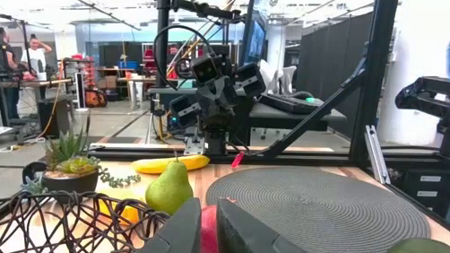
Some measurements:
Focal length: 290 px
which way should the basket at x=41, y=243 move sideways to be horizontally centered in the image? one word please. right
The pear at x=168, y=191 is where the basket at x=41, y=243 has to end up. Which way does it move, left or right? right
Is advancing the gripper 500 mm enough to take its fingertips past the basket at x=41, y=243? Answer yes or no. yes
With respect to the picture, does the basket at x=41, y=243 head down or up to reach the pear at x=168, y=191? up
